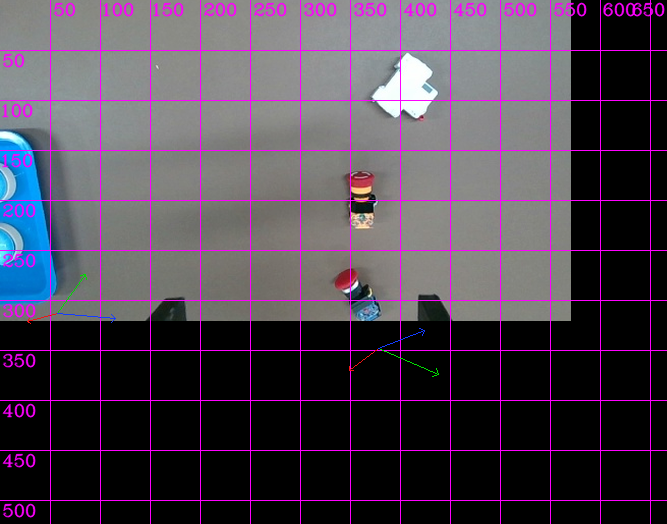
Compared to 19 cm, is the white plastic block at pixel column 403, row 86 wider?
no
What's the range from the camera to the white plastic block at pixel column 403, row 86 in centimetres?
about 51.9 cm
